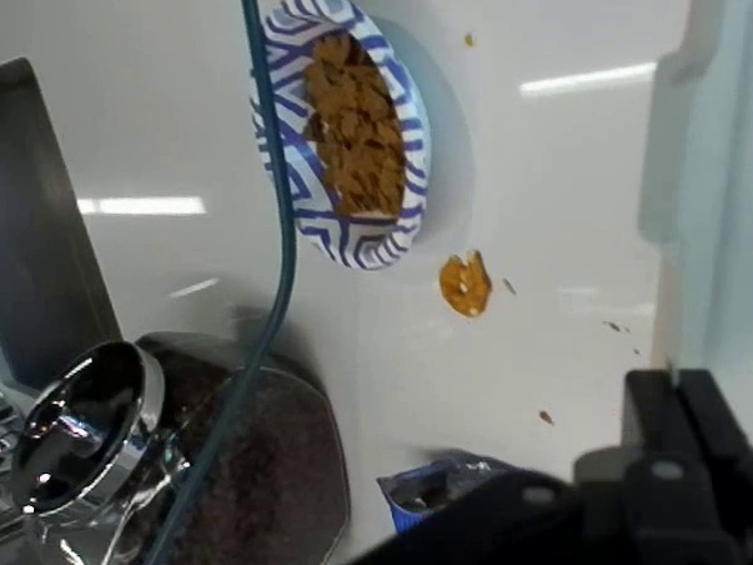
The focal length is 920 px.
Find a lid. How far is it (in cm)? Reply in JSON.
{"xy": [95, 411], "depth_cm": 61.9}
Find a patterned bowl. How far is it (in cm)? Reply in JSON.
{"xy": [361, 243], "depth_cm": 53.5}
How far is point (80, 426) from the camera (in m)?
0.616
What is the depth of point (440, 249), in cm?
52.9
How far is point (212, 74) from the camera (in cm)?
63.9
